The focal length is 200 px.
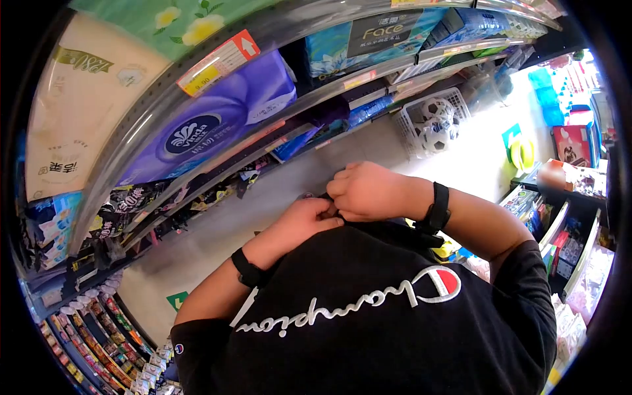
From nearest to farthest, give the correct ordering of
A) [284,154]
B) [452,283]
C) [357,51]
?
[452,283] < [357,51] < [284,154]

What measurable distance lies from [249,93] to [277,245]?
0.240 metres

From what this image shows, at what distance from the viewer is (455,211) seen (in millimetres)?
230

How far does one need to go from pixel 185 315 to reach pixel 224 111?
0.339 meters

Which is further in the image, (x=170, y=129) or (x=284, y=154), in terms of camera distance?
(x=284, y=154)

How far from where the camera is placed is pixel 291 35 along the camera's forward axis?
186mm

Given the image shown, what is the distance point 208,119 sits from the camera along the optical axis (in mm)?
283

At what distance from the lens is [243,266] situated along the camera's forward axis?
272 mm

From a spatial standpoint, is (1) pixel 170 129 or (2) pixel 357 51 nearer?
(1) pixel 170 129

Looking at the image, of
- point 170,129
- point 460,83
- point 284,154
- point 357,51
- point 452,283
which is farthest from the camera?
point 460,83

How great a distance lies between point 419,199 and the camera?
0.261m

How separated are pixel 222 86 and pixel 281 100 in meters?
0.188

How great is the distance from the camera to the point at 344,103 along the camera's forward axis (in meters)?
0.714

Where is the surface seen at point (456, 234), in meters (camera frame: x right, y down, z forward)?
(0.208, 0.067, 0.239)

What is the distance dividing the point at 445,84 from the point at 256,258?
4.921ft

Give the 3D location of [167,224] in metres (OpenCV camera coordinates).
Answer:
(-1.104, 0.269, 1.201)

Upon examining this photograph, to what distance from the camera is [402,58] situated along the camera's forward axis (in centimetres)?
41.5

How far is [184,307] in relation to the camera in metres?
0.235

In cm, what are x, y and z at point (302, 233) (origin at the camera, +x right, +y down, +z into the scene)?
(-1.9, 6.5, 29.4)

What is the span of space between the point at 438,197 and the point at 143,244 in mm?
1912

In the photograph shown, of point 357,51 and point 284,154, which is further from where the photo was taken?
point 284,154

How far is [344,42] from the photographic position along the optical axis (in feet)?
0.938

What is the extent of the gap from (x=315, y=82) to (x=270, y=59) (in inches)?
8.80
